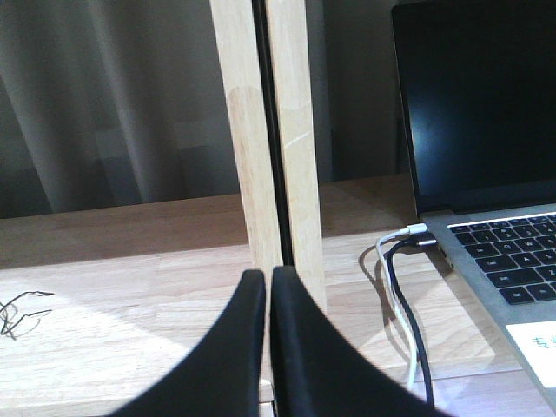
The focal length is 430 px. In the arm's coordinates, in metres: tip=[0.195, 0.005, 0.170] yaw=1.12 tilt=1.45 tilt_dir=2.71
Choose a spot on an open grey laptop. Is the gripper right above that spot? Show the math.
Open grey laptop: pixel (486, 156)
Where the gripper would land: below the picture
Offset right in the picture ≈ 0.210 m
Offset up in the picture ≈ 0.307 m
Picture right, in the arm's axes = (cos(yaw), sin(yaw)) = (cos(1.12), sin(1.12)) = (0.436, 0.900)
Picture up, in the arm's axes = (-sin(yaw), cos(yaw)) = (-0.900, 0.436)
Move = offset right · picture right + offset up · picture up = 0.210 · (0.436, 0.900) + 0.307 · (-0.900, 0.436) = (-0.185, 0.323) m
New position = tip + move = (0.195, 0.005) + (-0.185, 0.323) = (0.010, 0.328) m
Length of the move = √((-0.185)² + 0.323²) = 0.372 m
Lined up (within 0.02 m)? 0.372 ≥ 0.02, so no
